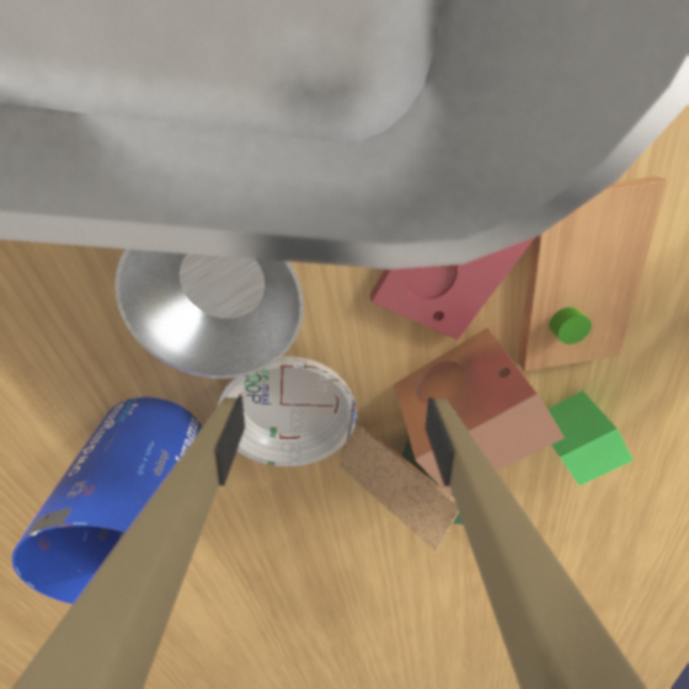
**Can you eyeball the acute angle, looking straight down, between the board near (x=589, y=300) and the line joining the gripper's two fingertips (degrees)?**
81 degrees

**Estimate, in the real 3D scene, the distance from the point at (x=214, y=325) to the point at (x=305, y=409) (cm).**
11 centimeters

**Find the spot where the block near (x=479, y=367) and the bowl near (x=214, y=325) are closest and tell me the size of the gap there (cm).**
10 centimeters

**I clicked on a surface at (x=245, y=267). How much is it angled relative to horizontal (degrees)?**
0 degrees

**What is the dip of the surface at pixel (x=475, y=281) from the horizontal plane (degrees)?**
0 degrees

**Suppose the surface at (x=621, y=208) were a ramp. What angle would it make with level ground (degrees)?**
0 degrees

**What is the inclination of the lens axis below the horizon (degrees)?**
57 degrees

